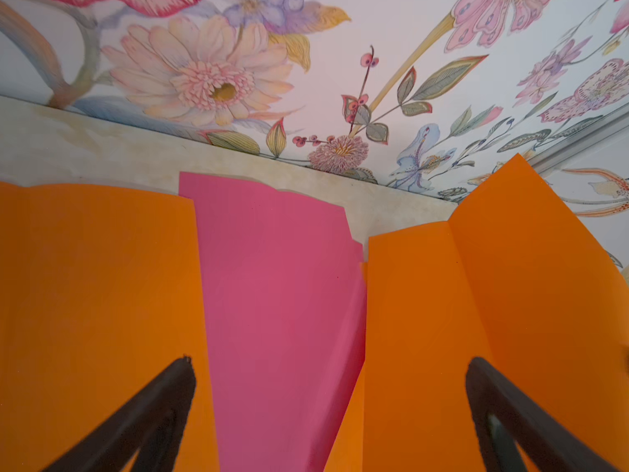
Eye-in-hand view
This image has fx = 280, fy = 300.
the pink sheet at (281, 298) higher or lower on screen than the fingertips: higher
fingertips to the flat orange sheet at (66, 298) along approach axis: 7.0 centimetres
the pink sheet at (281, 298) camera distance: 26.5 centimetres
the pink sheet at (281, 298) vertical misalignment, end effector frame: down: 9.6 centimetres
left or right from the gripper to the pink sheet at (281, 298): left
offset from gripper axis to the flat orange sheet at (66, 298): left: 16.4 centimetres; down: 3.2 centimetres
